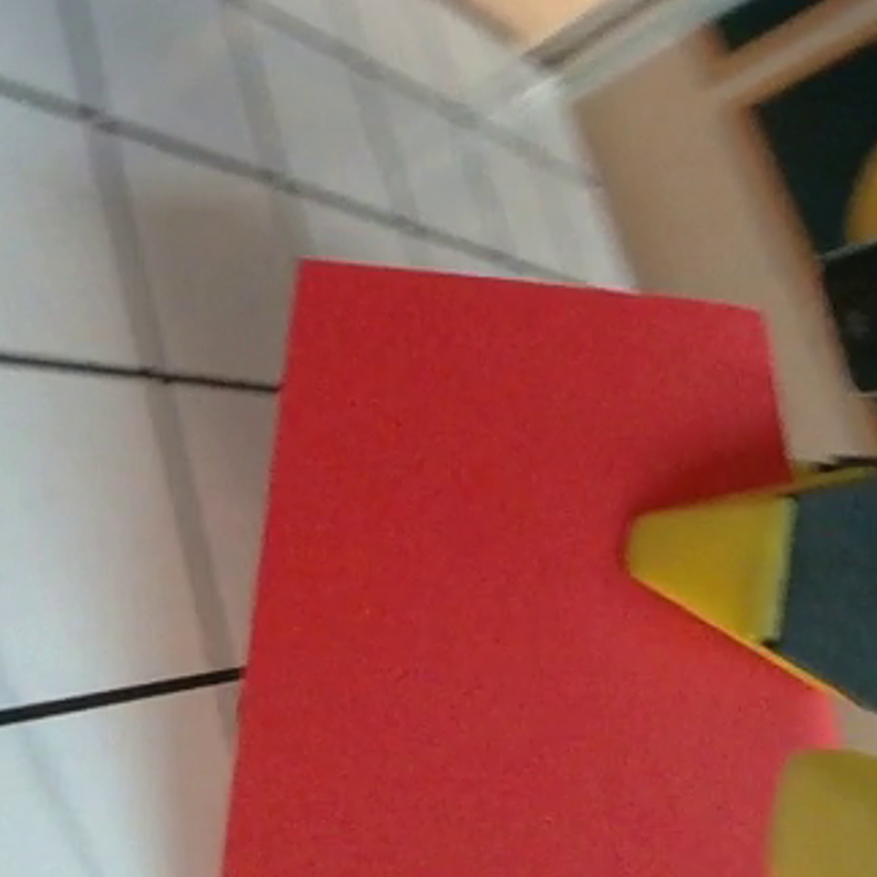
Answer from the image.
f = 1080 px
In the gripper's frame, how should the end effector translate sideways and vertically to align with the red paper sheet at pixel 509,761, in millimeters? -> Move 44 mm to the right and 120 mm down.
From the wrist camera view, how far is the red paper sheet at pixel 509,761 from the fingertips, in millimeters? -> My estimate: 181 mm.
